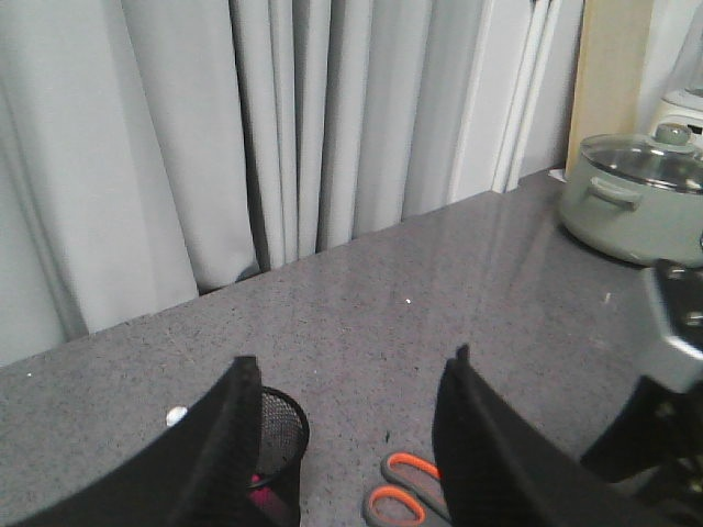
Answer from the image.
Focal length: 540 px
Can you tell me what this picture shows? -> A speckled grey surface with a pale green lidded pot, a black mesh holder and orange-and-grey scissors on it, in front of pale grey curtains, with dark gripper parts close to the camera.
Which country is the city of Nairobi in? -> Nairobi is in Kenya.
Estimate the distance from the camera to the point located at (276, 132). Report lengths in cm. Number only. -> 65.2
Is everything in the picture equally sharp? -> No, the dark shapes close to the camera are blurry while the things further back look clearer.
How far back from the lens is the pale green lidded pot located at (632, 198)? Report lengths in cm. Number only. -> 74.8
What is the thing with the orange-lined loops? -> A pair of scissors
